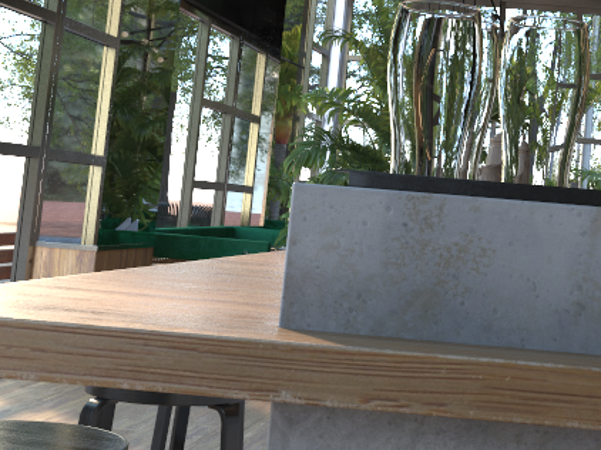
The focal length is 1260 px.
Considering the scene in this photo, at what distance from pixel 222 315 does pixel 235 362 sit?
0.67 feet

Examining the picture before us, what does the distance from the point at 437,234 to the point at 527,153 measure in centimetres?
15

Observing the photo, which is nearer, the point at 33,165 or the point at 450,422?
the point at 450,422

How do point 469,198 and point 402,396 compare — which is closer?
point 402,396

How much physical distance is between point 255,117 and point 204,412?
206 inches

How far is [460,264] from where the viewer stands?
51.7 inches

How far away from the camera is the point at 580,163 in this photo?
15378mm

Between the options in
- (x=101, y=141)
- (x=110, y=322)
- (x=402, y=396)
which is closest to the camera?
(x=402, y=396)

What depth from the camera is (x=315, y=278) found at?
1345mm

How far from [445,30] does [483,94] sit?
141 mm

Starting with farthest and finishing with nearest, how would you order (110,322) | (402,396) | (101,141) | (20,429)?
(101,141) → (20,429) → (110,322) → (402,396)

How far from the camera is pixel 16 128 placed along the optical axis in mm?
7750

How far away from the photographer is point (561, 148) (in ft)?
4.53

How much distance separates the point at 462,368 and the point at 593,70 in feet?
48.2

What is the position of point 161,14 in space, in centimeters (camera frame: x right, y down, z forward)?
(-91, -139, 858)

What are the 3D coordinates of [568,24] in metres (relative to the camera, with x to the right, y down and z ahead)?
(0.29, -0.22, 1.37)

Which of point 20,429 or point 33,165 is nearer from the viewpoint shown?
point 20,429

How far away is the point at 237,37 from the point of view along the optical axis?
1180 cm

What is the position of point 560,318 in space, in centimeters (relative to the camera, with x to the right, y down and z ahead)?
(26, 10, 129)

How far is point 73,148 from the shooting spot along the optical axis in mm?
7983

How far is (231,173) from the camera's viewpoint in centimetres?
1192

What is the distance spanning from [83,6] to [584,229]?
23.0 ft

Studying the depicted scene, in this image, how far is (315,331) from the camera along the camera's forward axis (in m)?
1.34
